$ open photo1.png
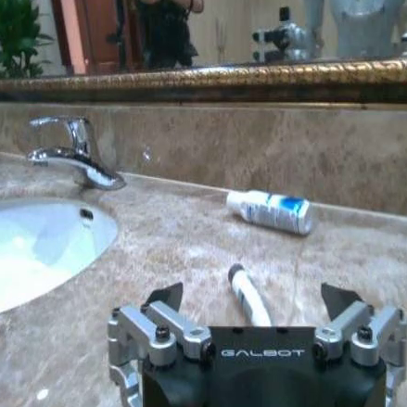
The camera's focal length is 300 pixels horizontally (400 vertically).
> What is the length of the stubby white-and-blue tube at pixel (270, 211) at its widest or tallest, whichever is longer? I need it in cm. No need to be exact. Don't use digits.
fourteen centimetres
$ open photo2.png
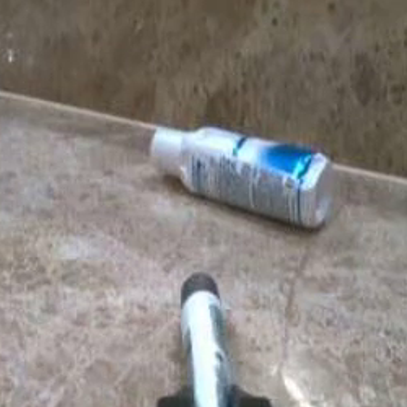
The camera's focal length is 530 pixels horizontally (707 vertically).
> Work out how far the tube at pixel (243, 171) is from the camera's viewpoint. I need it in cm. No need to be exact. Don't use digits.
thirty-seven centimetres
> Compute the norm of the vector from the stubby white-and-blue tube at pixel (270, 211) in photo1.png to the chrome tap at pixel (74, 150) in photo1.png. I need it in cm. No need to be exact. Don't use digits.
forty-five centimetres
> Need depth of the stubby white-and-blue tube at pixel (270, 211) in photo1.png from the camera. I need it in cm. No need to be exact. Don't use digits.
forty-five centimetres
